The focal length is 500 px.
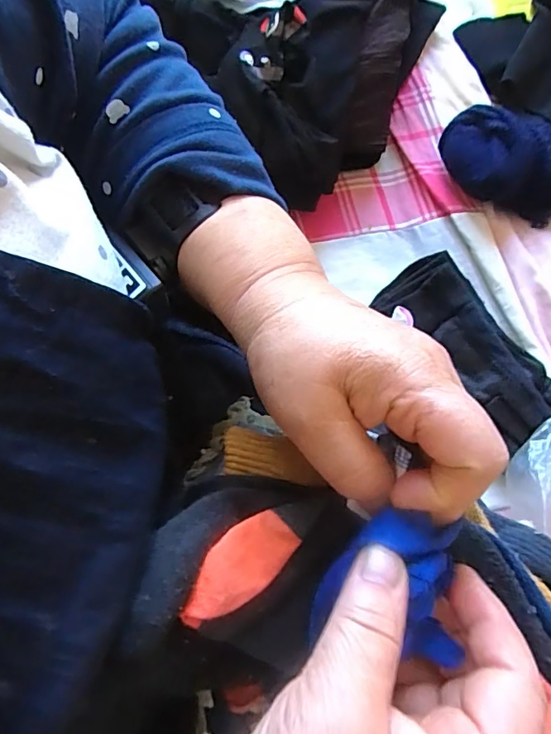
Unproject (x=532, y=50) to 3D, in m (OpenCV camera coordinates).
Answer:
(0.318, -0.395, 0.580)

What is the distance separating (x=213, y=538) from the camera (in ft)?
0.77

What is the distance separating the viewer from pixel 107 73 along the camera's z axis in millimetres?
247

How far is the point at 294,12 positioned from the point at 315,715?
53.9cm

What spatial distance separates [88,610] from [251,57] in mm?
480

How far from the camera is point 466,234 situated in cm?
51.0

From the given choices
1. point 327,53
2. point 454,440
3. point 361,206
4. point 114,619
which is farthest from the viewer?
point 361,206

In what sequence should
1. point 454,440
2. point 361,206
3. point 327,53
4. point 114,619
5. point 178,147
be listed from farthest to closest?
point 361,206 → point 327,53 → point 178,147 → point 114,619 → point 454,440

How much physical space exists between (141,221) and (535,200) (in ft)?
1.43

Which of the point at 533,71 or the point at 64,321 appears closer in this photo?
the point at 64,321

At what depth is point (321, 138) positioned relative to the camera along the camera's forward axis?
0.48 metres

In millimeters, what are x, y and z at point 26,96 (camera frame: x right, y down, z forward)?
(-113, -124, 214)

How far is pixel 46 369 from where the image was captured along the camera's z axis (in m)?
0.18

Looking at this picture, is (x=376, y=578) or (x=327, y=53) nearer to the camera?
(x=376, y=578)

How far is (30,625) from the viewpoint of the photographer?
18.9cm

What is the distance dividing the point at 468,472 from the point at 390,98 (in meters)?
0.47

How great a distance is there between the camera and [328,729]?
0.16 meters

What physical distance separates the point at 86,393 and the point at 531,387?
1.354 feet

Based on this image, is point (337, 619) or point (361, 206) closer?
point (337, 619)

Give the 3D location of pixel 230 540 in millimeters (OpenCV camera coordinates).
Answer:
(-21, 78, 236)

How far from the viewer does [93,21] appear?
23.2 centimetres

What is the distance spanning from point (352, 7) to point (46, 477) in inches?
21.43

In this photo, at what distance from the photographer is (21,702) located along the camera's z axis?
0.624ft
